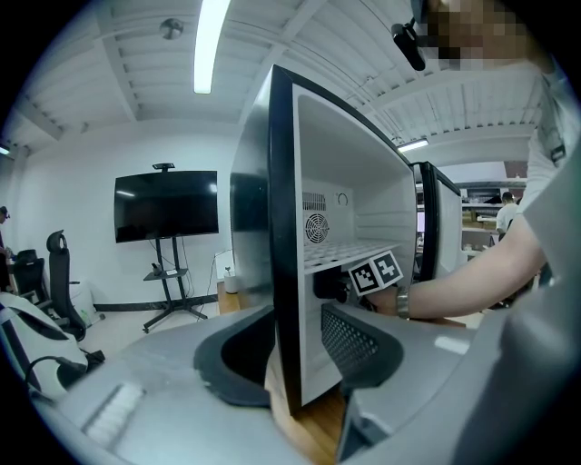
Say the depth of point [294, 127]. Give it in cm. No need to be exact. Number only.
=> 10
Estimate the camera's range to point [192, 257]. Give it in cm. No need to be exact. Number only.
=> 152
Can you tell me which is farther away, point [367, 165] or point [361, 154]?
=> point [367, 165]
